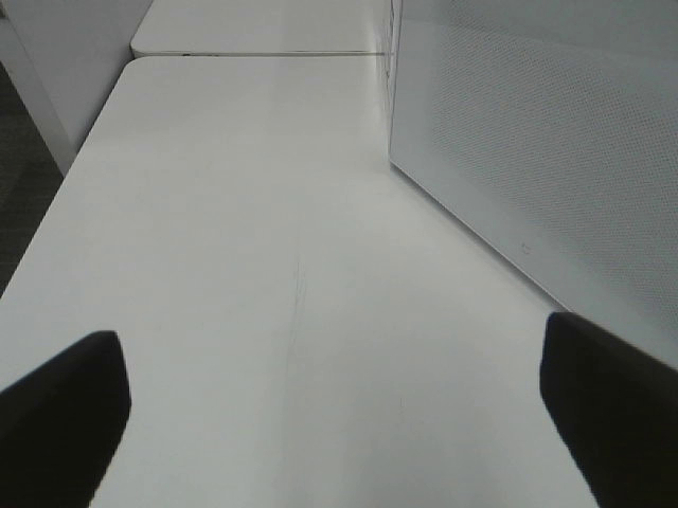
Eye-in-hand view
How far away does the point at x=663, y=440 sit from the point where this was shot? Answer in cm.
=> Approximately 8.1 cm.
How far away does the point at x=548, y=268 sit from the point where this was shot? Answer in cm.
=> Approximately 42.4 cm.
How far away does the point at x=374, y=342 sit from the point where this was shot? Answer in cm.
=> Approximately 41.8 cm.
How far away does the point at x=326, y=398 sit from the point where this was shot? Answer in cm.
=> Approximately 38.7 cm.
